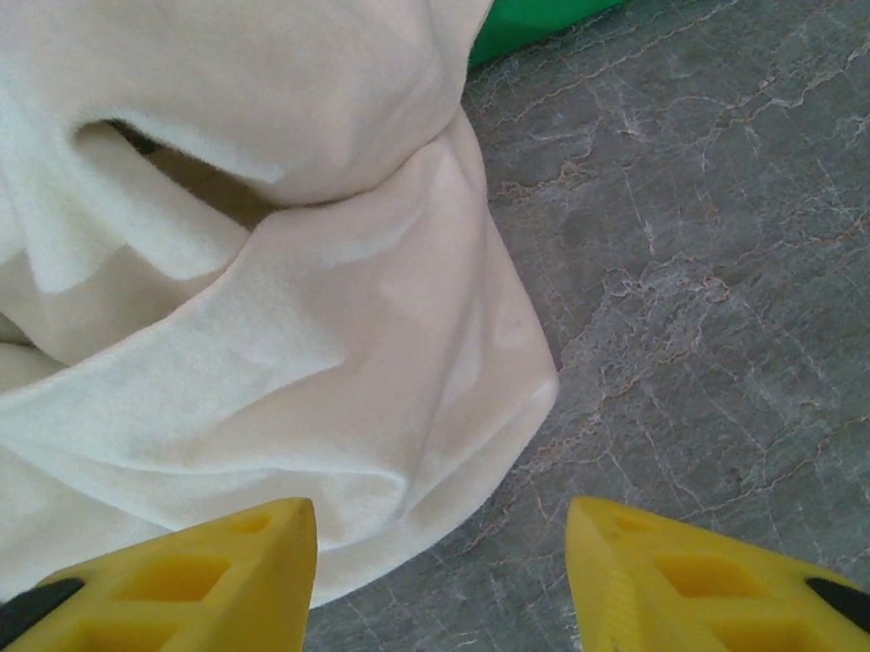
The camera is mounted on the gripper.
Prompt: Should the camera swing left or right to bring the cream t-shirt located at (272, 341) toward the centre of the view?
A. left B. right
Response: A

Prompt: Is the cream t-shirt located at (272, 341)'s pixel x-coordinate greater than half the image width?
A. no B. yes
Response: A

